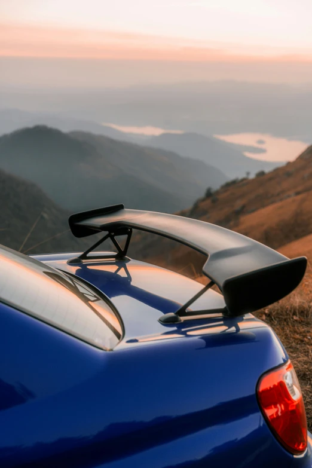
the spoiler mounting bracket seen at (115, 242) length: 0.33 metres
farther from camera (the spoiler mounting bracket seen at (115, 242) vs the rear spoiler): The spoiler mounting bracket
